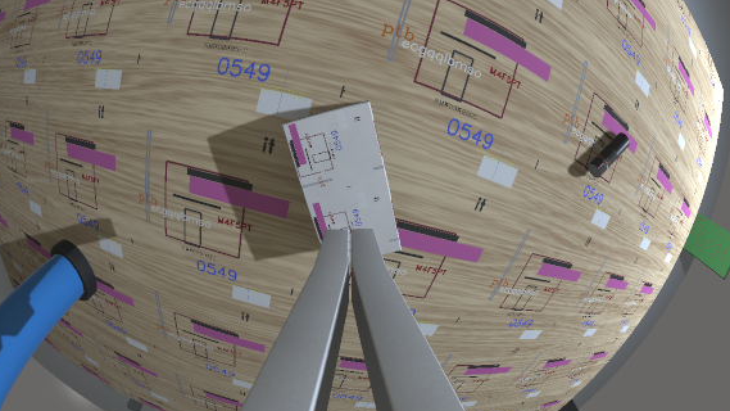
**Question:** What is the depth value of the surface at (444, 349)?
**Answer:** 30.0 cm

**Question:** Let me know the depth of the surface at (403, 27).
**Answer:** 17.2 cm

**Question:** I want to know how far the battery at (608, 156) is from the camera.
**Answer:** 20.5 cm

**Question:** how far between the box at (343, 172) and the battery at (608, 156)
**Answer:** 27.0 cm

**Question:** Okay, the surface at (443, 252) versus the box at (343, 172): which one's closer to the camera?
**Answer:** The box at (343, 172)

